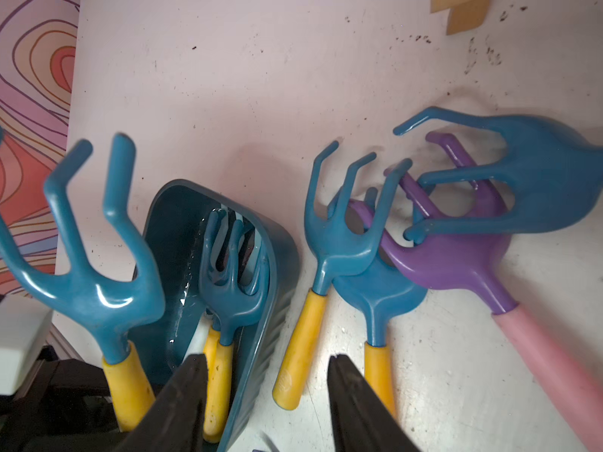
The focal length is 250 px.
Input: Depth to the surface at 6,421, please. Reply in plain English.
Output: Roughly 12.4 centimetres.
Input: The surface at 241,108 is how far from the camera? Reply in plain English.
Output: That's 27.4 centimetres.
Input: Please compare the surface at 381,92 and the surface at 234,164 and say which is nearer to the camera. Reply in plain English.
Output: The surface at 381,92 is closest.
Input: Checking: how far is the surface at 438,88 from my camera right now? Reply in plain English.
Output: 19.4 centimetres.
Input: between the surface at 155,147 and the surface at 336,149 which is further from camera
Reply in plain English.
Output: The surface at 155,147 lies farther out.
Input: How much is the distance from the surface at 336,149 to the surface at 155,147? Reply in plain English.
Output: Approximately 27.1 centimetres.
